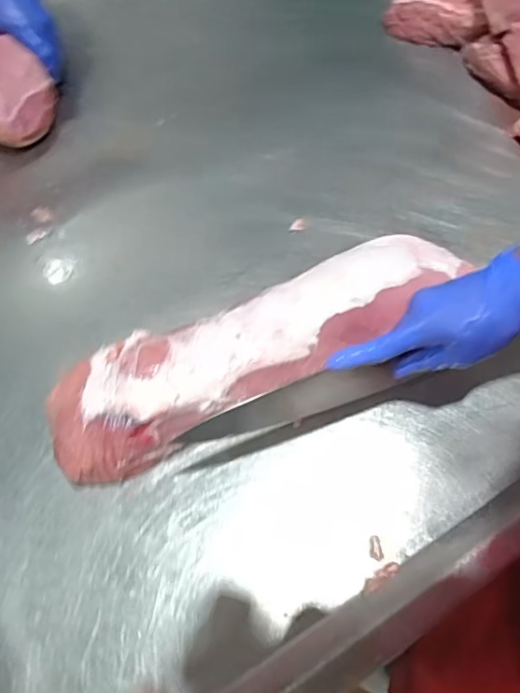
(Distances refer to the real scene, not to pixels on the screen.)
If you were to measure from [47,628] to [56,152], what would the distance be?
1.883 feet

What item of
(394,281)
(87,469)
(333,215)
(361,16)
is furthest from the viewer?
(361,16)

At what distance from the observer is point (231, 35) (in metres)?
0.854

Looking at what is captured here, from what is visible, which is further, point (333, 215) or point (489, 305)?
point (333, 215)

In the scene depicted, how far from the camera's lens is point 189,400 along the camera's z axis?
0.481 meters

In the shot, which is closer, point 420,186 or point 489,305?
point 489,305

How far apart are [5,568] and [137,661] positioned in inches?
5.71

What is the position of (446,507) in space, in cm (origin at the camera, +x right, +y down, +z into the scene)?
(17.3, 14.9, 48.3)

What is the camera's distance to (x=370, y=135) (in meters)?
0.750

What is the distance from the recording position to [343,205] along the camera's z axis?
68.7cm

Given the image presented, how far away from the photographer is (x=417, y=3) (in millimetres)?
842

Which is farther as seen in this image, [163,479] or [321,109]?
[321,109]

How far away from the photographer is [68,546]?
0.477m

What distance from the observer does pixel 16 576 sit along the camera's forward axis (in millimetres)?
463

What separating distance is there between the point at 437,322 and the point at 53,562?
0.396 meters

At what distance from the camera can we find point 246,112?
30.40 inches

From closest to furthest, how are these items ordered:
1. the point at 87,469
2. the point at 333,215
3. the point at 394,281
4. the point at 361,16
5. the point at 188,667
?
1. the point at 188,667
2. the point at 87,469
3. the point at 394,281
4. the point at 333,215
5. the point at 361,16

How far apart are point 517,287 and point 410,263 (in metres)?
0.150

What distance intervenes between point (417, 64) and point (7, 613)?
3.029 feet

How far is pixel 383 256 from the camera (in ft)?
1.867

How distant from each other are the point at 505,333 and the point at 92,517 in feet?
1.308

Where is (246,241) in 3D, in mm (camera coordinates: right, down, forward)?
(-16, -129, 651)

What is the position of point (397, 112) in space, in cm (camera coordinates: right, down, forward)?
(20.4, -34.6, 78.0)
